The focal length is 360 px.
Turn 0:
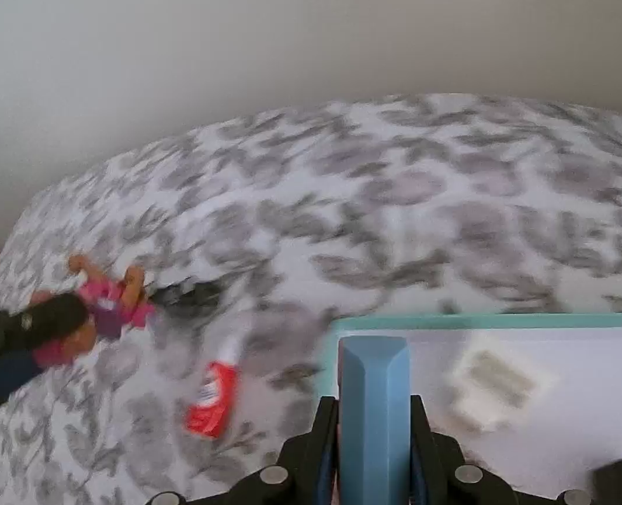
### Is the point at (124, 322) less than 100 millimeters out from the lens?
No.

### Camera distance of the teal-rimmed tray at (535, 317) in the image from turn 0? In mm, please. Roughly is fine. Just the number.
168

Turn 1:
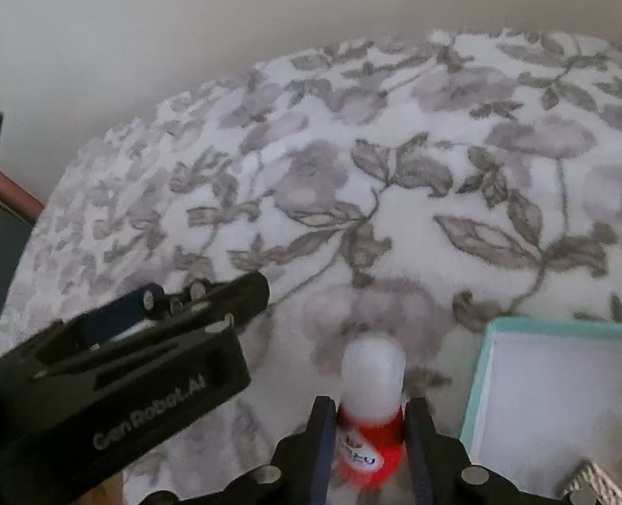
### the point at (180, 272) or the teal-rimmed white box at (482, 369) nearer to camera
teal-rimmed white box at (482, 369)

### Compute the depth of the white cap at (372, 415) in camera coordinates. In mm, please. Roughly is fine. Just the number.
103

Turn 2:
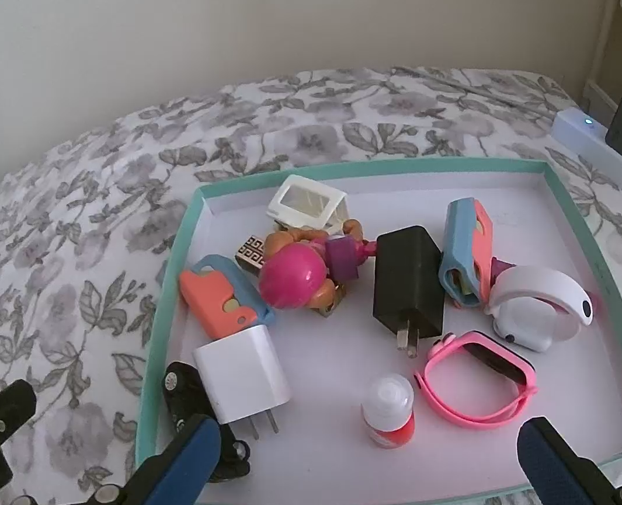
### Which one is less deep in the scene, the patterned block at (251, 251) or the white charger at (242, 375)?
white charger

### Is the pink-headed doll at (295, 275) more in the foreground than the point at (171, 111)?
Yes.

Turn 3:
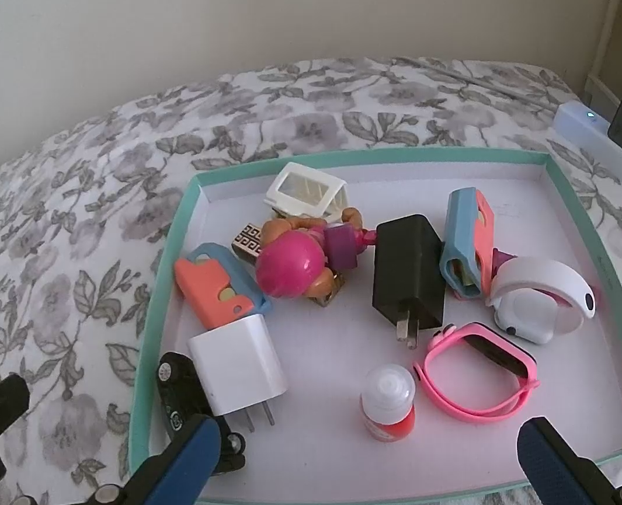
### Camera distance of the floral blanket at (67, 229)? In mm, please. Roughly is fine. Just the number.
336

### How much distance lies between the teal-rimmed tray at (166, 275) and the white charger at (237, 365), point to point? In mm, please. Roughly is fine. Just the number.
95

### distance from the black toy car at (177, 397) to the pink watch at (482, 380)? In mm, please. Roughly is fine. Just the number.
164

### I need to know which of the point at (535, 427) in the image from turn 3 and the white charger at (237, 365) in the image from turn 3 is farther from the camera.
white charger at (237, 365) in the image from turn 3

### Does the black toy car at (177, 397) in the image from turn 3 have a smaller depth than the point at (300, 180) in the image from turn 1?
Yes.

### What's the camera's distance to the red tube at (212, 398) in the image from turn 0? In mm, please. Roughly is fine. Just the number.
217

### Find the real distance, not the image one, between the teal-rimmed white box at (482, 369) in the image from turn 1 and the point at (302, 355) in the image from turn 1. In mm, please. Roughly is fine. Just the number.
98

